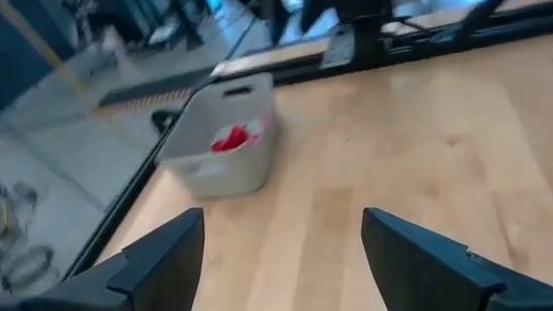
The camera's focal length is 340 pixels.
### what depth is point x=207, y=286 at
38.7cm

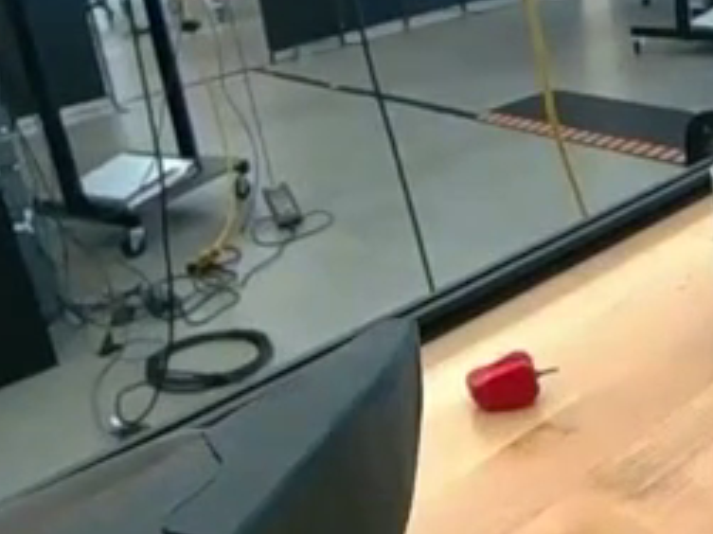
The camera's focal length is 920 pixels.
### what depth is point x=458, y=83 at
472.8cm

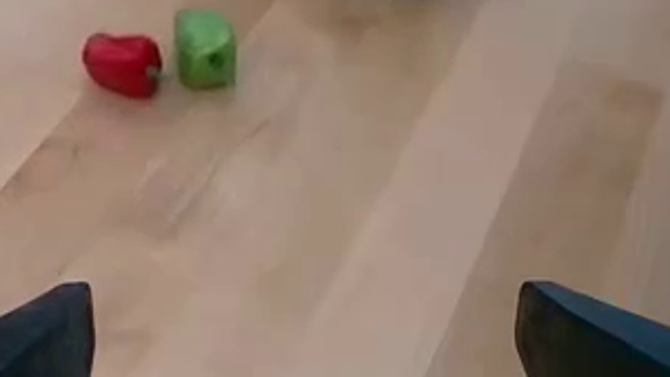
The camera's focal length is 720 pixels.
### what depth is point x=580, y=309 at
9.8cm

